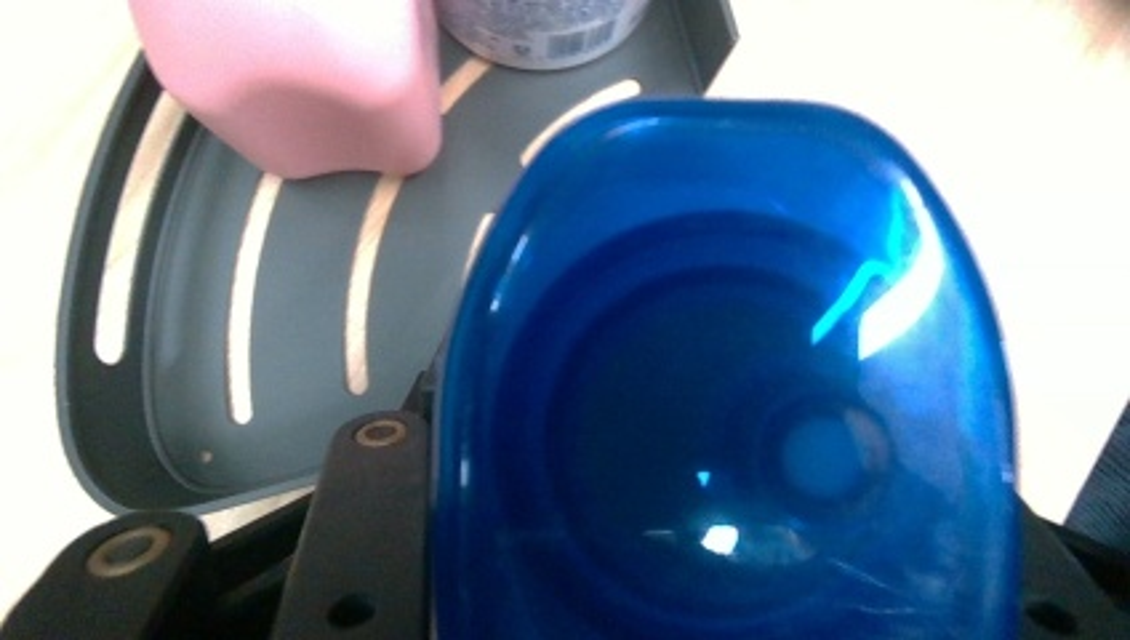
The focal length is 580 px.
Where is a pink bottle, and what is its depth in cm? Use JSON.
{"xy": [305, 76], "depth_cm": 13.6}
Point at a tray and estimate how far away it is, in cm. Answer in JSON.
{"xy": [291, 297], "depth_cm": 20.5}
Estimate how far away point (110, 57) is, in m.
0.209
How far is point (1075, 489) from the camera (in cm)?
22.2
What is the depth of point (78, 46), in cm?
20.9
